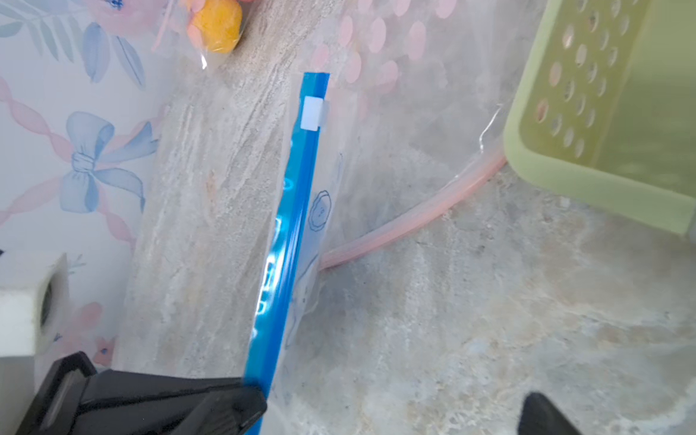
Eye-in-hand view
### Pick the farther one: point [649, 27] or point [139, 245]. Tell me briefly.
point [139, 245]

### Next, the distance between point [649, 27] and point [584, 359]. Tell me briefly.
Estimated: 16.3 cm.

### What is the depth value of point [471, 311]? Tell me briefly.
It's 24.3 cm away.

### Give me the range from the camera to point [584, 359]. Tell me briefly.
Maybe 19.7 cm.

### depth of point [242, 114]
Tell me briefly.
The depth is 47.9 cm.

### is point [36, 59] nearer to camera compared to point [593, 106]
nope

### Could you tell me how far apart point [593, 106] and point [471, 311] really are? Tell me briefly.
Best guess: 12.7 cm.

